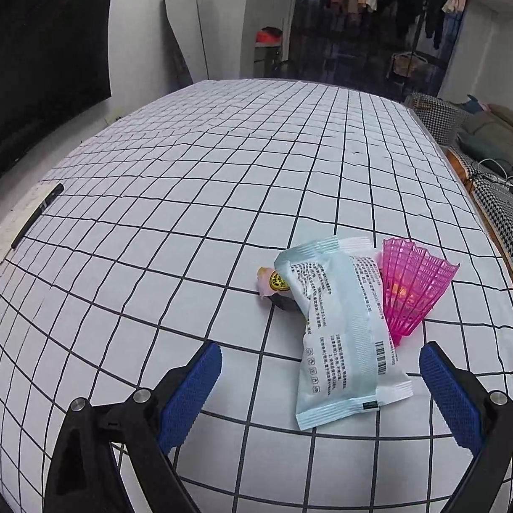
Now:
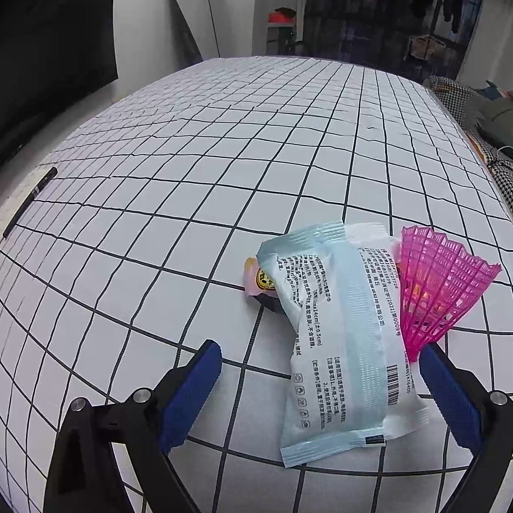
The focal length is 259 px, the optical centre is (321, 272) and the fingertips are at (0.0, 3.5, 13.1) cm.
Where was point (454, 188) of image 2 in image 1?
[430, 204]
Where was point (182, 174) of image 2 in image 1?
[192, 196]
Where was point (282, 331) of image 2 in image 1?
[290, 325]
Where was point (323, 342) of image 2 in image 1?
[327, 323]
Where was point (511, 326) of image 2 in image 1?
[483, 318]
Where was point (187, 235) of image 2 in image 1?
[203, 250]
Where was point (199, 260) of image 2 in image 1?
[216, 271]
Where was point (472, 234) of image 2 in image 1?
[446, 244]
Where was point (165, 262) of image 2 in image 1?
[186, 272]
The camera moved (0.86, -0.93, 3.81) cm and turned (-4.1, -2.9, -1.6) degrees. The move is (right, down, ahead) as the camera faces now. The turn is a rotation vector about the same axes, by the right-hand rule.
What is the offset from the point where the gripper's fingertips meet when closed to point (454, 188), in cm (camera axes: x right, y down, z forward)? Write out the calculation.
Same point in image 1: (430, 204)
Lens distortion: too large to triangulate
Depth ≈ 25.7 cm
Right of the camera ≈ 15.3 cm
Down from the camera ≈ -9.6 cm
From the fingertips = (right, down, depth) − fingertips = (15.3, -9.6, 25.7) − (0.0, 3.5, 13.1) = (15.3, -13.1, 12.6) cm
If I closed now, would that point be between the fingertips? no
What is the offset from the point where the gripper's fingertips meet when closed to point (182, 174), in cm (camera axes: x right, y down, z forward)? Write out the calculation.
Same point in image 1: (192, 196)
Lens distortion: too large to triangulate
Depth ≈ 21.4 cm
Right of the camera ≈ -13.6 cm
Down from the camera ≈ -9.6 cm
From the fingertips = (right, down, depth) − fingertips = (-13.6, -9.6, 21.4) − (0.0, 3.5, 13.1) = (-13.6, -13.1, 8.3) cm
If I closed now, would that point be between the fingertips? no
